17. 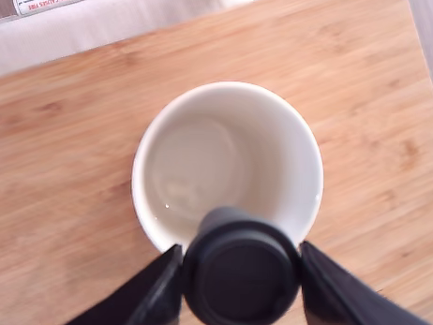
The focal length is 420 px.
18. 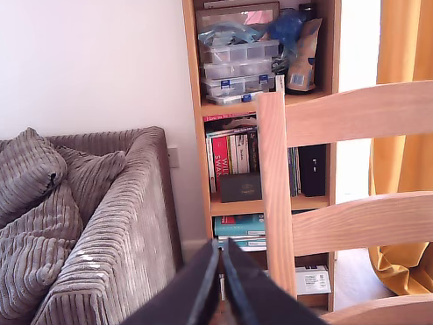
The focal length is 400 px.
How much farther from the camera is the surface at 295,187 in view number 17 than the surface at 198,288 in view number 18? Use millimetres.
107
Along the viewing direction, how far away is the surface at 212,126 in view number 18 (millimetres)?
1366
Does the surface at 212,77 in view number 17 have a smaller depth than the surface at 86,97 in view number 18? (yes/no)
yes
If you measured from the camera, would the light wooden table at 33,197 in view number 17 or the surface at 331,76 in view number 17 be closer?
light wooden table at 33,197 in view number 17
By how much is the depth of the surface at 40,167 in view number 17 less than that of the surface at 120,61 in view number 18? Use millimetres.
1204
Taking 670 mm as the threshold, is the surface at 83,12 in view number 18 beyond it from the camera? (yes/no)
yes
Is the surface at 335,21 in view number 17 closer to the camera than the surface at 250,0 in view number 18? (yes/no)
yes
